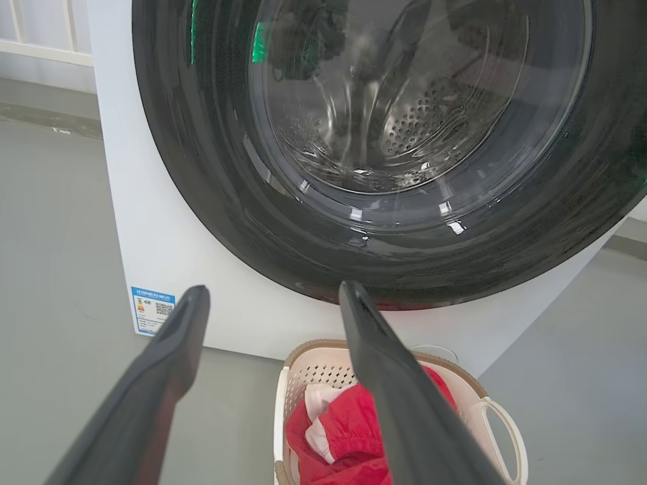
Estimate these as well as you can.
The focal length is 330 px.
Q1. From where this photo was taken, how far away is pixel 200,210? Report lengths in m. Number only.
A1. 0.333

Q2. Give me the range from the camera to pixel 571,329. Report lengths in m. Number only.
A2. 0.847

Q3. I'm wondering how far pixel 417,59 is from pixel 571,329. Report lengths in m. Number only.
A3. 0.832

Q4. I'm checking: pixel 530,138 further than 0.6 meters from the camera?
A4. Nope

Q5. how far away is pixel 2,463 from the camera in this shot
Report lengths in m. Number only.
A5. 0.348

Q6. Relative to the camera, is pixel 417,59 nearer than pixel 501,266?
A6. Yep

